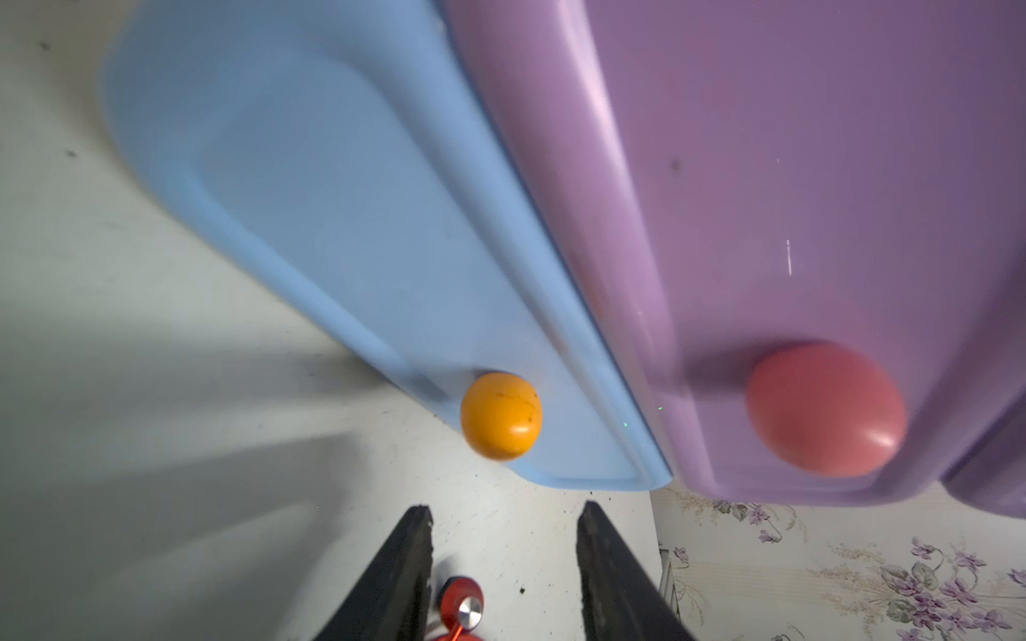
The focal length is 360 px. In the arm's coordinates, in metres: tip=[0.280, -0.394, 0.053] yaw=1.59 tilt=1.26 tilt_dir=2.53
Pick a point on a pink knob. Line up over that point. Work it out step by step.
Pink knob: pixel (824, 404)
Where the gripper would land: (387, 514)
Offset right in the image: about -0.012 m, ignoring height (the point only appears right of the landing spot because of the viewpoint)
Offset up in the image: about 0.020 m
Image right, in the arm's axes = (cos(yaw), sin(yaw)) = (cos(1.59), sin(1.59)) = (-0.019, 1.000)
Image up, in the arm's axes = (-sin(yaw), cos(yaw)) = (-1.000, -0.019)
Move = offset right * image right + offset up * image up = -0.012 * (-0.019, 1.000) + 0.020 * (-1.000, -0.019) = (-0.020, -0.012) m
Goal = tip + move = (0.280, -0.394) + (-0.020, -0.012) = (0.260, -0.406) m
Length of the move = sqrt((-0.020)^2 + (-0.012)^2) = 0.023 m
Lined up to begin with (within 0.02 m)? 0.023 >= 0.02, so no
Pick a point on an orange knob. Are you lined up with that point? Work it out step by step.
Orange knob: pixel (500, 410)
Where the gripper would land: (387, 514)
Offset right in the image: about -0.010 m, ignoring height (the point only appears right of the landing spot because of the viewpoint)
Offset up in the image: about 0.025 m
Image right, in the arm's axes = (cos(yaw), sin(yaw)) = (cos(1.59), sin(1.59)) = (-0.019, 1.000)
Image up, in the arm's axes = (-sin(yaw), cos(yaw)) = (-1.000, -0.019)
Move = offset right * image right + offset up * image up = -0.010 * (-0.019, 1.000) + 0.025 * (-1.000, -0.019) = (-0.025, -0.010) m
Goal = tip + move = (0.280, -0.394) + (-0.025, -0.010) = (0.255, -0.404) m
Length of the move = sqrt((-0.025)^2 + (-0.010)^2) = 0.027 m
Lined up (within 0.02 m)? 0.027 >= 0.02, so no
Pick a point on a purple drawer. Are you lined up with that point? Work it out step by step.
Purple drawer: pixel (771, 161)
Where the gripper would land: (387, 514)
Offset right in the image: about -0.044 m, ignoring height (the point only appears right of the landing spot because of the viewpoint)
Offset up in the image: about 0.047 m
Image right, in the arm's axes = (cos(yaw), sin(yaw)) = (cos(1.59), sin(1.59)) = (-0.019, 1.000)
Image up, in the arm's axes = (-sin(yaw), cos(yaw)) = (-1.000, -0.019)
Move = offset right * image right + offset up * image up = -0.044 * (-0.019, 1.000) + 0.047 * (-1.000, -0.019) = (-0.046, -0.045) m
Goal = tip + move = (0.280, -0.394) + (-0.046, -0.045) = (0.234, -0.439) m
Length of the move = sqrt((-0.046)^2 + (-0.045)^2) = 0.064 m
Lined up (within 0.02 m)? 0.064 >= 0.02, so no
